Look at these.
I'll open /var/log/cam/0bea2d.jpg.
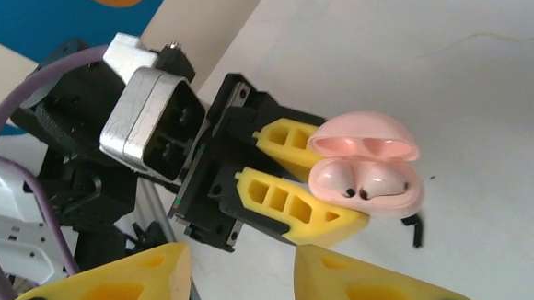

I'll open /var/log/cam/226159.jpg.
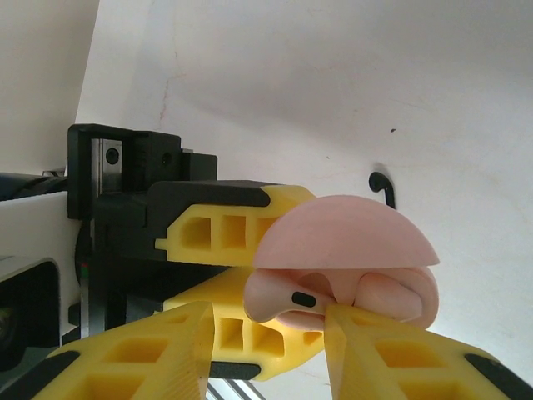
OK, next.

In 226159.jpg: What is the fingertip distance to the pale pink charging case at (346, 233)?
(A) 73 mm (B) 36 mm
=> (B) 36 mm
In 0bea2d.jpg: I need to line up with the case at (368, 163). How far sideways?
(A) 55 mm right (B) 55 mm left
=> (A) 55 mm right
